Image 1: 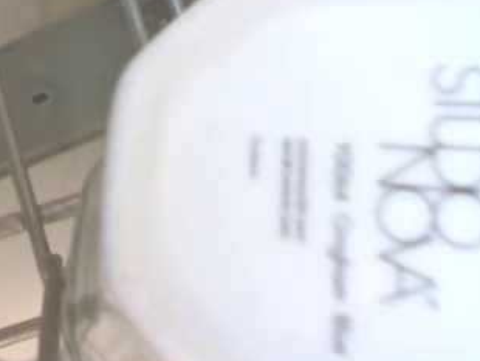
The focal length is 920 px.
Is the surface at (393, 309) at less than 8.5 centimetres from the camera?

No

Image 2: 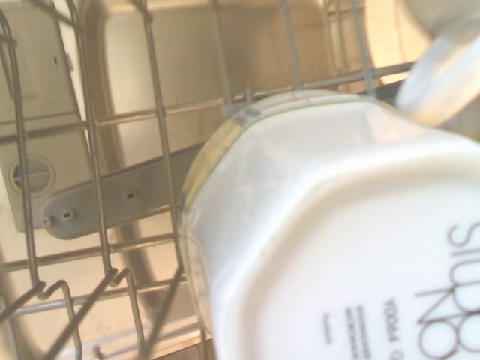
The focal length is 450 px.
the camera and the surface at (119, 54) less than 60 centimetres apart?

Yes

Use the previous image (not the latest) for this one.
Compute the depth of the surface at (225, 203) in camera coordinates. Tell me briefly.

10.9 centimetres from the camera.

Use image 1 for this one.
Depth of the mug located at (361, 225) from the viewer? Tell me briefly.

10.9 centimetres from the camera.

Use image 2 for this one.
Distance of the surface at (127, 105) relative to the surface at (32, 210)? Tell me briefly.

Best guess: 8.4 centimetres.

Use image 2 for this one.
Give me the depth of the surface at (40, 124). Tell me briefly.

26.6 centimetres or so.

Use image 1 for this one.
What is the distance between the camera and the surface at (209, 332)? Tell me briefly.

Its depth is about 10.6 centimetres.

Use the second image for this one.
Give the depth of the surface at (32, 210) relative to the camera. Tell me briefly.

27.1 centimetres, roughly.

